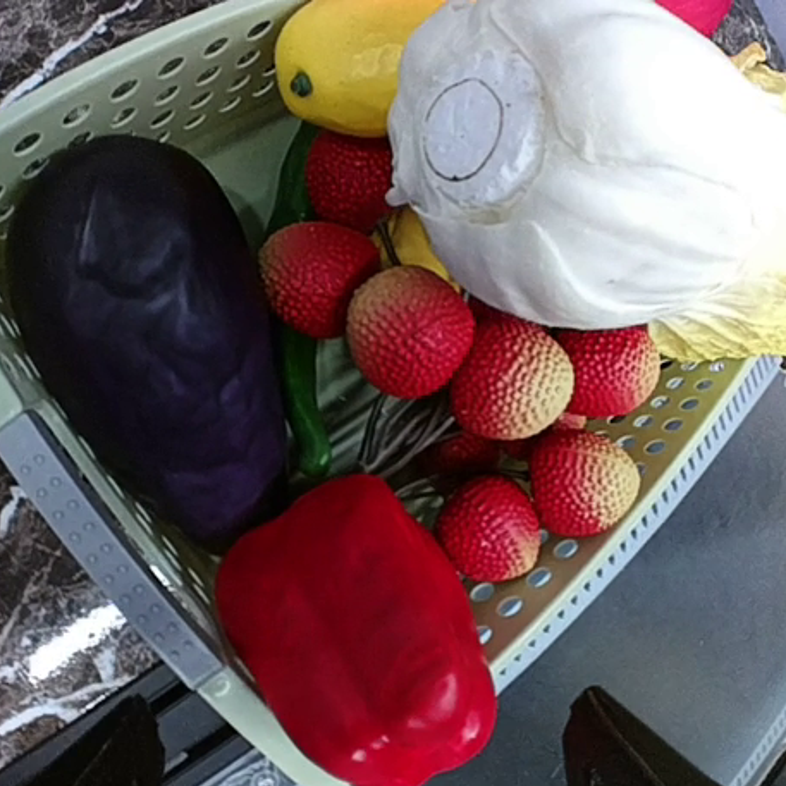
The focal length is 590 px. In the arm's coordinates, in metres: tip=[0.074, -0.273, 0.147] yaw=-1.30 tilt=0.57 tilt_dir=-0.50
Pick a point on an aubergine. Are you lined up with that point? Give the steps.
Aubergine: pixel (138, 301)
Going straight down, the gripper lands at: (276, 626)
Error right in the image ≈ -0.030 m
Error up in the image ≈ 0.082 m
Image right, in the arm's axes = (cos(yaw), sin(yaw)) = (cos(-1.30), sin(-1.30)) = (0.267, -0.964)
Image up, in the arm's axes = (-sin(yaw), cos(yaw)) = (0.964, 0.267)
Move = error right × image right + error up × image up = -0.030 × (0.267, -0.964) + 0.082 × (0.964, 0.267) = (0.071, 0.051) m
Goal = tip + move = (0.074, -0.273) + (0.071, 0.051) = (0.145, -0.222) m
Length of the move = √(0.071² + 0.051²) = 0.087 m
Lined up (within 0.02 m)? 0.087 ≥ 0.02, so no
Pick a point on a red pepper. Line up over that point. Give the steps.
Red pepper: pixel (344, 611)
Going straight down, the gripper lands at: (276, 626)
Error right in the image ≈ 0.015 m
Error up in the image ≈ 0.005 m
Image right, in the arm's axes = (cos(yaw), sin(yaw)) = (cos(-1.30), sin(-1.30)) = (0.267, -0.964)
Image up, in the arm's axes = (-sin(yaw), cos(yaw)) = (0.964, 0.267)
Move = error right × image right + error up × image up = 0.015 × (0.267, -0.964) + 0.005 × (0.964, 0.267) = (0.009, -0.013) m
Goal = tip + move = (0.074, -0.273) + (0.009, -0.013) = (0.083, -0.286) m
Length of the move = √(0.009² + (-0.013)²) = 0.016 m
Lined up to begin with (within 0.02 m)? 0.016 < 0.02, so yes
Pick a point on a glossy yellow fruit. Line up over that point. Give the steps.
Glossy yellow fruit: pixel (337, 50)
Going straight down, the gripper lands at: (276, 626)
Error right in the image ≈ 0.015 m
Error up in the image ≈ 0.148 m
Image right, in the arm's axes = (cos(yaw), sin(yaw)) = (cos(-1.30), sin(-1.30)) = (0.267, -0.964)
Image up, in the arm's axes = (-sin(yaw), cos(yaw)) = (0.964, 0.267)
Move = error right × image right + error up × image up = 0.015 × (0.267, -0.964) + 0.148 × (0.964, 0.267) = (0.147, 0.025) m
Goal = tip + move = (0.074, -0.273) + (0.147, 0.025) = (0.221, -0.248) m
Length of the move = √(0.147² + 0.025²) = 0.149 m
Lined up to begin with (within 0.02 m)? 0.149 ≥ 0.02, so no
